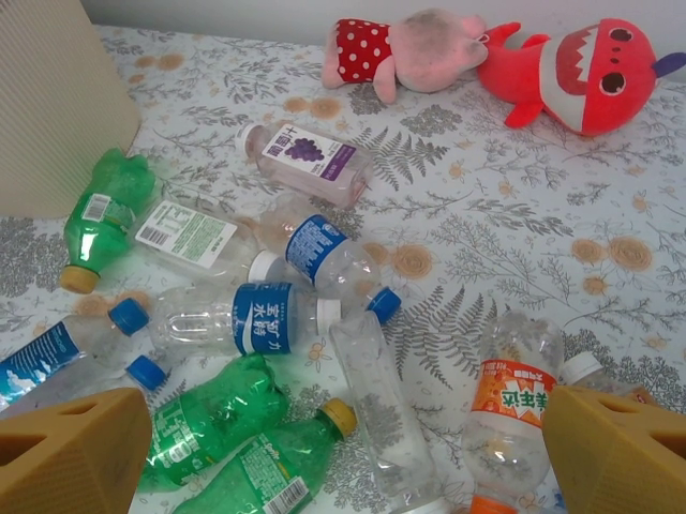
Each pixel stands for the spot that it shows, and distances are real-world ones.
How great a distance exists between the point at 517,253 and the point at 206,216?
31.7 centimetres

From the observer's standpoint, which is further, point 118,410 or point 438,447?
point 438,447

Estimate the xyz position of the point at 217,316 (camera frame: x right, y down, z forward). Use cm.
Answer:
(-10.5, 5.0, 34.8)

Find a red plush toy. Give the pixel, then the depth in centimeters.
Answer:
[584, 70], 43.9 centimeters

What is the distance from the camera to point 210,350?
1.192 feet

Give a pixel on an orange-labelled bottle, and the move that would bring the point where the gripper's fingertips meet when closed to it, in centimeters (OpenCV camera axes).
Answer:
(509, 412), offset (11.7, 7.7, 20.3)

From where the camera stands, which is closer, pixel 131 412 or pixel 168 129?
pixel 131 412

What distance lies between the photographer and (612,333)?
0.38 meters

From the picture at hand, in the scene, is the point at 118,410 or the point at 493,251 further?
the point at 493,251

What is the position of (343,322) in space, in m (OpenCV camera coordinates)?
(0.000, 0.054, 0.345)

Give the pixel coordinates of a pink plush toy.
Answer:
(413, 48)

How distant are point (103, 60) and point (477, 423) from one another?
1.684ft

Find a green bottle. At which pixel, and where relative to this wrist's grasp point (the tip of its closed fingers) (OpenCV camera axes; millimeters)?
(102,214), offset (-240, -75, 322)

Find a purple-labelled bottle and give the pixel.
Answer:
[306,161]

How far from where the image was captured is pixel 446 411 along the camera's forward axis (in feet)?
1.17

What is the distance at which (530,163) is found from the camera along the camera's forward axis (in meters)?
0.48

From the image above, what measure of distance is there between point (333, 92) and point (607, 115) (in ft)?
1.07

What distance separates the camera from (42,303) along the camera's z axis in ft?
1.43

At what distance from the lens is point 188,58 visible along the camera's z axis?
62.8 cm

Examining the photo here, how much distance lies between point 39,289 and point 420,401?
1.338 ft

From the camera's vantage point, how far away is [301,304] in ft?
1.19

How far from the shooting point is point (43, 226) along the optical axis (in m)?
0.49
